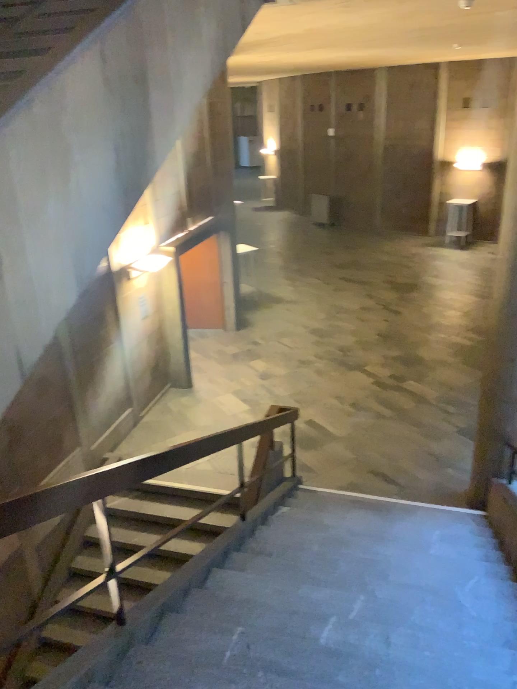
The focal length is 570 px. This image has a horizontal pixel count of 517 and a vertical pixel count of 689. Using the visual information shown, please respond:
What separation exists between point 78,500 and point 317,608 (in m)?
1.66

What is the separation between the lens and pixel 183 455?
2979 mm

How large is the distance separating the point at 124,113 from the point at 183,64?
668 millimetres

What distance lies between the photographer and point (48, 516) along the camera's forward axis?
1976 mm

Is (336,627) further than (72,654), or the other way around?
(336,627)

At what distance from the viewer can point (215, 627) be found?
2857 mm

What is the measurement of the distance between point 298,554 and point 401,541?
0.98m

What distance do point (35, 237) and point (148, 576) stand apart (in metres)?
1.89

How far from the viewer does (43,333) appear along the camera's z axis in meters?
2.18

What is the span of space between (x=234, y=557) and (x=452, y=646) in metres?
1.50

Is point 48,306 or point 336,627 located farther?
point 336,627

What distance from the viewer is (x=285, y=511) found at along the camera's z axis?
491 cm

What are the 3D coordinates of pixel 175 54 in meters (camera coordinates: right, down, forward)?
(-0.44, -1.53, 3.09)

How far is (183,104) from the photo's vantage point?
3.26 m

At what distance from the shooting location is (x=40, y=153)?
6.91ft

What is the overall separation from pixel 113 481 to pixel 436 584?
2.33m

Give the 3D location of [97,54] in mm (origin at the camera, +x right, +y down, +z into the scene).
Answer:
(-685, -1209, 2441)

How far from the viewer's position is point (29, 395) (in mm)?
2096

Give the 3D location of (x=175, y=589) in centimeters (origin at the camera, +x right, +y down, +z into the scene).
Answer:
(-44, 135, 306)

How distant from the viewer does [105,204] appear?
260 centimetres
